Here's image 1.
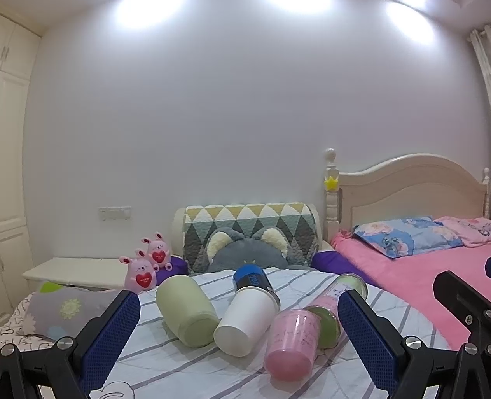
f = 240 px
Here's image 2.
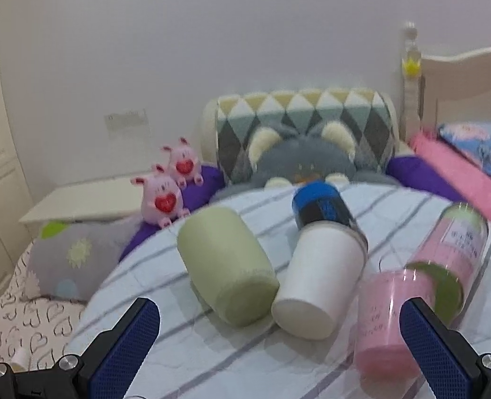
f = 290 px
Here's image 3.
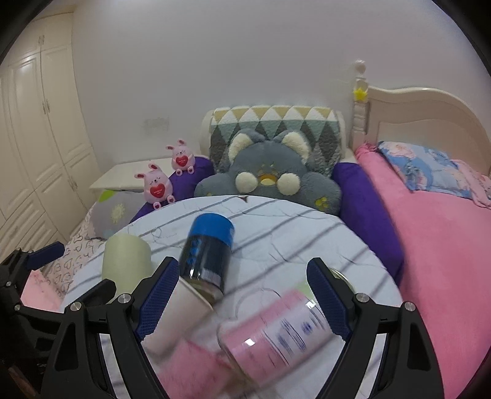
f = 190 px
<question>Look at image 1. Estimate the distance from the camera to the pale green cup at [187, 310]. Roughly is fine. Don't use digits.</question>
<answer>twenty-eight centimetres</answer>
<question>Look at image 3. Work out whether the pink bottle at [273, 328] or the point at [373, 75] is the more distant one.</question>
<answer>the point at [373, 75]</answer>
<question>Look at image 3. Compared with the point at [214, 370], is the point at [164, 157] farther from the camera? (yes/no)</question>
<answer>yes</answer>
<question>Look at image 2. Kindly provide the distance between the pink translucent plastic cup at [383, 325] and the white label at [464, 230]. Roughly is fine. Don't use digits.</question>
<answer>fourteen centimetres</answer>
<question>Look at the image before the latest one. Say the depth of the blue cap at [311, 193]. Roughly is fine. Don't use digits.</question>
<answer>thirty-three centimetres</answer>
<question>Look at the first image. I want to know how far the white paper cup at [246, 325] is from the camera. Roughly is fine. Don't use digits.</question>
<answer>twenty-six centimetres</answer>
